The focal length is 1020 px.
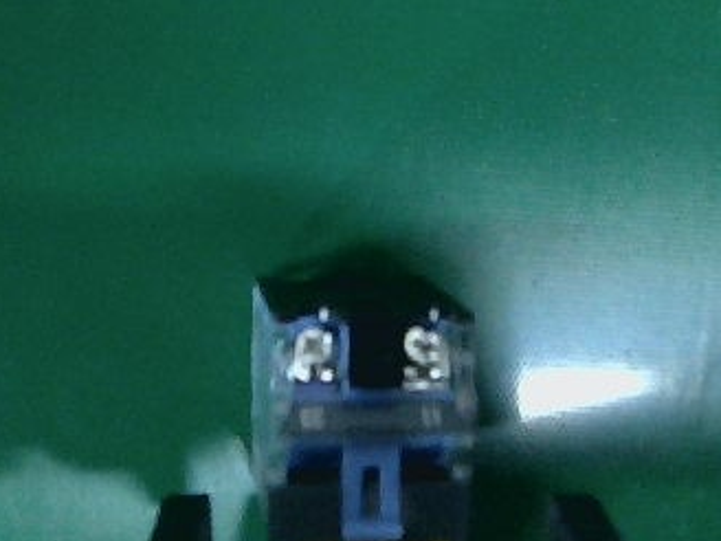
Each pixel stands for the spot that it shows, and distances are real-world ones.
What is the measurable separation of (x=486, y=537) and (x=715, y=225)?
0.068 meters

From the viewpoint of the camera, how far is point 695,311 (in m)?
0.183

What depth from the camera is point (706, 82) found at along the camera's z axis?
0.175 m

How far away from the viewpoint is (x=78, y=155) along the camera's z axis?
162 millimetres

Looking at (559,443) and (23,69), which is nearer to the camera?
(23,69)

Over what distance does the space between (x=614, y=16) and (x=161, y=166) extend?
8.0 cm

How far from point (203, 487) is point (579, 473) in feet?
0.216

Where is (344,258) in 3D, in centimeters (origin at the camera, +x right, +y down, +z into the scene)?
(-0.3, -0.2, 17.2)

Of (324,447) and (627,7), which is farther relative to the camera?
(627,7)

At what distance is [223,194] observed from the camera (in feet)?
0.547

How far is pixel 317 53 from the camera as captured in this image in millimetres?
164

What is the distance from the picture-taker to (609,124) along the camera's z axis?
17.4 centimetres

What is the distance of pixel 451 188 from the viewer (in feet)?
0.565

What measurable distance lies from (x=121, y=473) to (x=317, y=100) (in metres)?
0.071

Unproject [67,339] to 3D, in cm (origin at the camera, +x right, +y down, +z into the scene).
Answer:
(-4.8, 1.1, 16.8)

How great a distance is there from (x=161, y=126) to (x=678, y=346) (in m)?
0.098

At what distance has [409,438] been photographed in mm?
150

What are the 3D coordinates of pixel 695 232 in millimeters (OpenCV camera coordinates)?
(58, -7, 180)

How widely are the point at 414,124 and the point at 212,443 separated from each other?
64 millimetres

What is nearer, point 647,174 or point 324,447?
point 324,447

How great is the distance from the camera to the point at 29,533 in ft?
0.570
